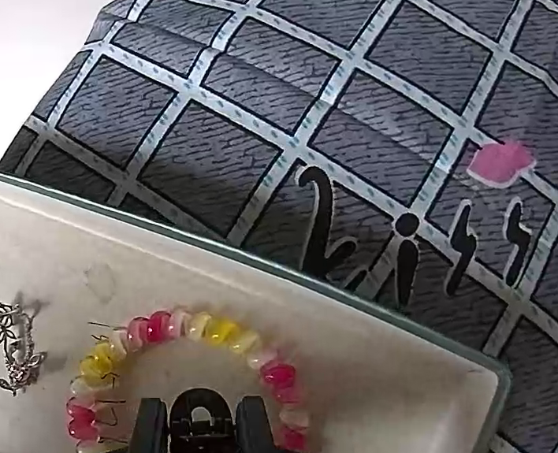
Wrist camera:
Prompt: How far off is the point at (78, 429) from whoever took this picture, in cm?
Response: 12.8 cm

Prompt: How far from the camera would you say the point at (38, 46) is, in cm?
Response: 86.2 cm

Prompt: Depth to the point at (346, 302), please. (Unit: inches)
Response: 4.4 in

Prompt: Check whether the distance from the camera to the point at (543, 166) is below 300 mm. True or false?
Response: True

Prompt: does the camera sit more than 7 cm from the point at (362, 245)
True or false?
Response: True

